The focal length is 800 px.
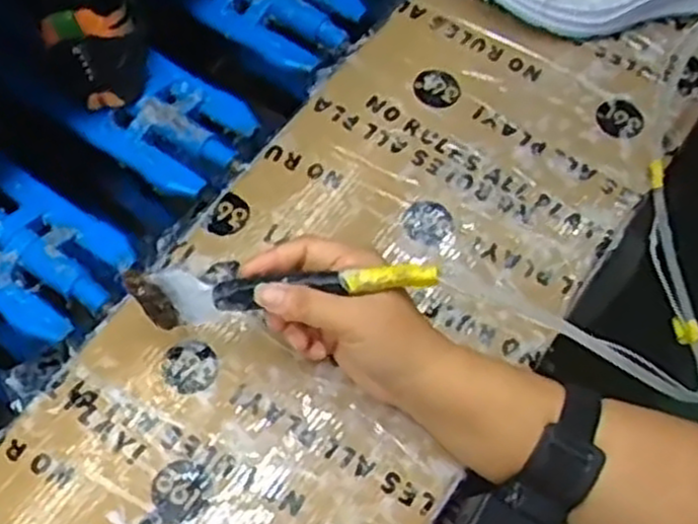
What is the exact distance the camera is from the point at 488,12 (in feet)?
2.062

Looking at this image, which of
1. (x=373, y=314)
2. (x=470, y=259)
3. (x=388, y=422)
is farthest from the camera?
(x=470, y=259)

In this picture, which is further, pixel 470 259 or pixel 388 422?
pixel 470 259

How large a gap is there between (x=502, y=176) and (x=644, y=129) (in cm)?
12.3

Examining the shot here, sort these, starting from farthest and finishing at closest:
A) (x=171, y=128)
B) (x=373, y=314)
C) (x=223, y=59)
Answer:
(x=223, y=59)
(x=171, y=128)
(x=373, y=314)

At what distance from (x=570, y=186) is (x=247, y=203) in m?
0.227

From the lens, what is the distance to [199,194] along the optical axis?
1.957 feet

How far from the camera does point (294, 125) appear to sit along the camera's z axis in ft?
1.870

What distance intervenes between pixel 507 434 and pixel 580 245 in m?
0.168

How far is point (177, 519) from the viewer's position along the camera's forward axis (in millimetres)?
451

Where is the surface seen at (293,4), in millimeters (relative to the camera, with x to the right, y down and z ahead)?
(-45, -207, 668)

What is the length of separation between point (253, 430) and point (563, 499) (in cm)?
18.3

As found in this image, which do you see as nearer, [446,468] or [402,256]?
[446,468]

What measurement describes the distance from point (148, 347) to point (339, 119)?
212mm

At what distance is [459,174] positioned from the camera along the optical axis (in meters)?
0.570

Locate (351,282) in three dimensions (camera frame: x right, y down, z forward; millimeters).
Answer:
(1, 11, 440)

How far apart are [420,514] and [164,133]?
34.1 cm

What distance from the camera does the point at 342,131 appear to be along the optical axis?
0.581 meters

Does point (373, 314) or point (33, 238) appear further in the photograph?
point (33, 238)

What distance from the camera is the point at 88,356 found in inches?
19.45

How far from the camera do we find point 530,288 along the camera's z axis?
20.93 inches

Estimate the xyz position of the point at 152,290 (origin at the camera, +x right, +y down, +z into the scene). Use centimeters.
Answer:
(-11.3, 1.7, 46.3)

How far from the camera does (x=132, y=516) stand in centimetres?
45.0
